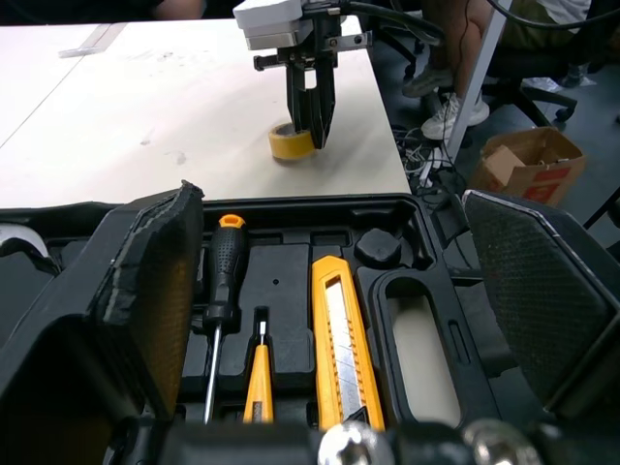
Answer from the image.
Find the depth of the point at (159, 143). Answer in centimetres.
39.7 cm
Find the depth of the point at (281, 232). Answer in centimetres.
27.0 cm
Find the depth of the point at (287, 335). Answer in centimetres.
20.6 cm
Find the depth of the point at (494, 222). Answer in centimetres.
8.4 cm
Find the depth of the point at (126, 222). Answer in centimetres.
6.7 cm
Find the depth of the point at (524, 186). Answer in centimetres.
103.6 cm
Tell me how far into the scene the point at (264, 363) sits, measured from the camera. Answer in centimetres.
19.9 cm
